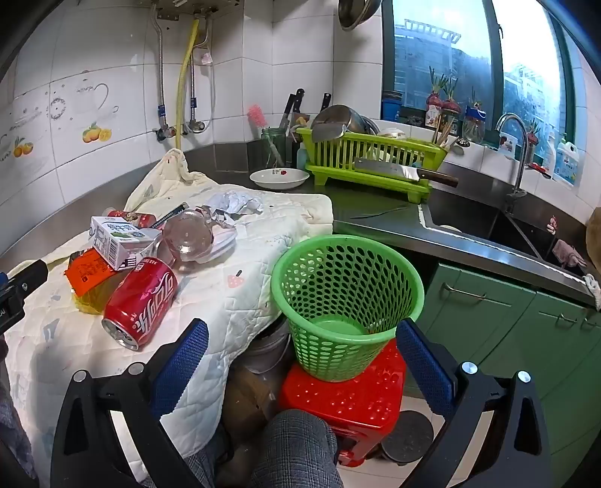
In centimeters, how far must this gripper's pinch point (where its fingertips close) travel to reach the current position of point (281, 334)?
67.1

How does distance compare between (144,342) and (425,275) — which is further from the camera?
(425,275)

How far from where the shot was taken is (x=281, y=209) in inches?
19.71

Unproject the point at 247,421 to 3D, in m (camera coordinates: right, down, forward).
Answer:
(-0.181, 0.574, 0.634)

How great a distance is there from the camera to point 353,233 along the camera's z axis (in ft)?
1.651

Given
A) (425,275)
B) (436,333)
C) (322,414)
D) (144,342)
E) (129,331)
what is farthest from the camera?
(436,333)

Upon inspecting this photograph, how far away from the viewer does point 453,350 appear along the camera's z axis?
0.562 metres

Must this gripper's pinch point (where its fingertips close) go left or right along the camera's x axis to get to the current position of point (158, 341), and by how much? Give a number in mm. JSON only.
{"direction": "left", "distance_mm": 170}

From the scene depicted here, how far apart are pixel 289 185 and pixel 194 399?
583mm

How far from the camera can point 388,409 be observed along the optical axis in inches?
16.03

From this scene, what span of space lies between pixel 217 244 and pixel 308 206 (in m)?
0.262

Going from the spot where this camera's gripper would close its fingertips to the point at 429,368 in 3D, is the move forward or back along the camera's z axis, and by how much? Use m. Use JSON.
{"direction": "back", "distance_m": 0.058}

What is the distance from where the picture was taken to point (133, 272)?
0.233m

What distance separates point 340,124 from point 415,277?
464 mm

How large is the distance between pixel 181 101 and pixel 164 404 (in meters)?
0.859

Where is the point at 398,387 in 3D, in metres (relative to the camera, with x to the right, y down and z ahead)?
(0.234, 0.314, 0.448)

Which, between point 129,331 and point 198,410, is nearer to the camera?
point 129,331

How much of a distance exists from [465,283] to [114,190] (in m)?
0.971

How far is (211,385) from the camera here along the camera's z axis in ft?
0.848

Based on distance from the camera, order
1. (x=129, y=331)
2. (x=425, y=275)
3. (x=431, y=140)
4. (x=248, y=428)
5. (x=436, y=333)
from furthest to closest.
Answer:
(x=431, y=140) → (x=248, y=428) → (x=436, y=333) → (x=425, y=275) → (x=129, y=331)

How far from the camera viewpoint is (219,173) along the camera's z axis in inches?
34.15

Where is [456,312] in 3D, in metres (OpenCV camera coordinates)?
(0.415, 0.150, 0.495)

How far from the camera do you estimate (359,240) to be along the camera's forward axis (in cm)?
49.2

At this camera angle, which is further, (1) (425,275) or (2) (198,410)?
(1) (425,275)

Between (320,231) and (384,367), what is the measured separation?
367 mm

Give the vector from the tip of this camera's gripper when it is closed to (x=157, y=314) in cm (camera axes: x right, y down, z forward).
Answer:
(-17.2, 3.4, 10.5)

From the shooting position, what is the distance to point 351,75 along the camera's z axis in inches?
27.74
